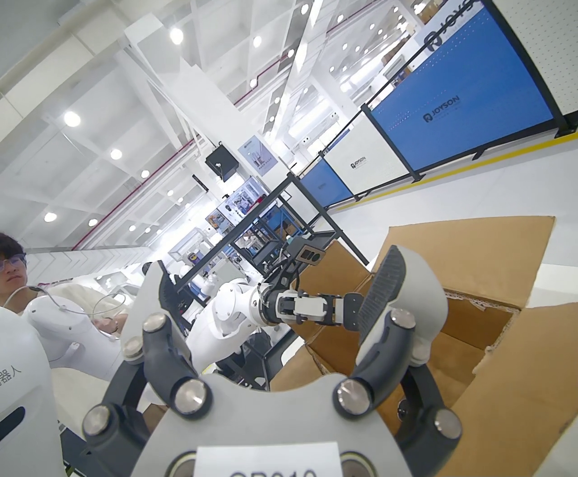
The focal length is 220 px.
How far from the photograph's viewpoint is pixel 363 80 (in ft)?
17.424

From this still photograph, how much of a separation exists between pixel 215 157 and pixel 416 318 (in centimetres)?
451.0

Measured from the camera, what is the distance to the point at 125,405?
0.221 feet

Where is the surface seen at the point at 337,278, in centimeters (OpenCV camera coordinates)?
(13.0, 10.4, 54.2)

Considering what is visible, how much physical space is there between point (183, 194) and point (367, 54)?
19.941 ft

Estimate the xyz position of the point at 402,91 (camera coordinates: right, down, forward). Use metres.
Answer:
(1.266, -1.570, 2.222)

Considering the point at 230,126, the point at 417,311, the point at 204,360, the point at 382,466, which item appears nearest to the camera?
the point at 382,466

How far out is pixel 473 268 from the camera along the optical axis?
0.301 metres

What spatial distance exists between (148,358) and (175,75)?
18.138ft

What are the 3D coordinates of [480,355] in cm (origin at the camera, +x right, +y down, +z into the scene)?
(34.2, 20.4, 35.7)

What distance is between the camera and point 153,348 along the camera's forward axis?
0.072 meters

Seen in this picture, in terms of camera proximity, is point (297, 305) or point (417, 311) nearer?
point (417, 311)

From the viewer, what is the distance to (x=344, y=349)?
49.8 centimetres

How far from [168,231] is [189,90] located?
3430 millimetres

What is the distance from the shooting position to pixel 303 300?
333 millimetres

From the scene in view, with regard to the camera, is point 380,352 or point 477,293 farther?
point 477,293

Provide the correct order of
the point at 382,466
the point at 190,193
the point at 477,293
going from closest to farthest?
the point at 382,466 → the point at 477,293 → the point at 190,193

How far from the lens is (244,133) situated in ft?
13.462

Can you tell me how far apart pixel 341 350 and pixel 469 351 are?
9.68 inches

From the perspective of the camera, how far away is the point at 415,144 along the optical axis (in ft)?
8.472

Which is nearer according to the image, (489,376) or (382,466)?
(382,466)

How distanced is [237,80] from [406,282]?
6.465 metres

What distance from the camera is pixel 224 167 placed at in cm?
411.1
